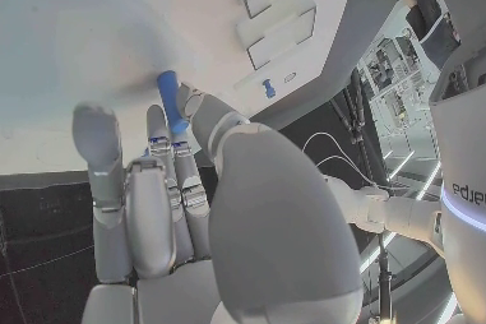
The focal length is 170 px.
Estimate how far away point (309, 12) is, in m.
0.112
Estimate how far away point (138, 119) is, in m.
0.177
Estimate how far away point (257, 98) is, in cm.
27.1
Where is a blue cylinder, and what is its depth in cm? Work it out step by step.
Position in the image: (167, 81)
Endpoints: (164, 71), (180, 133)
Span in the image = √((180 − 164)² + (133 − 71)²) = 64 px
True span ≈ 4.5 cm
Distance from the camera = focal length × true span ÷ span in the image = 170 × 4.5 ÷ 64 = 12.0 cm
